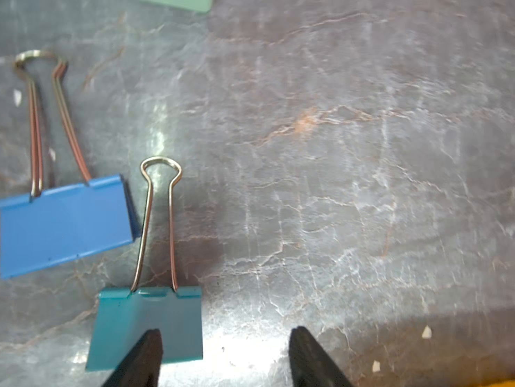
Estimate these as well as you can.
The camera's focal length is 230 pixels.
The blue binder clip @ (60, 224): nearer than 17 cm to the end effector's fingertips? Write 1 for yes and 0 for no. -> 1
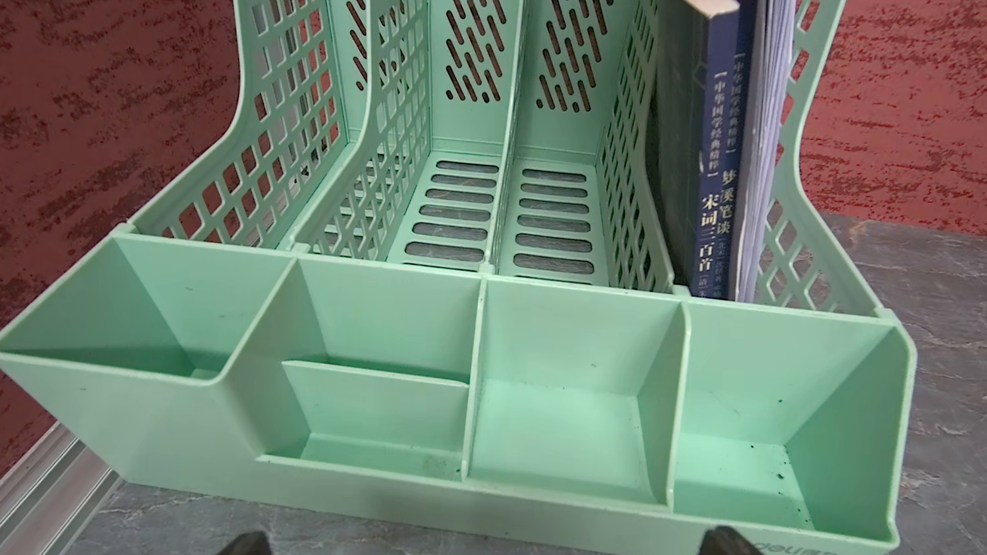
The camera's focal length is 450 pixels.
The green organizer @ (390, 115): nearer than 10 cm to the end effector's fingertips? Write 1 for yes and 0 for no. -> 0
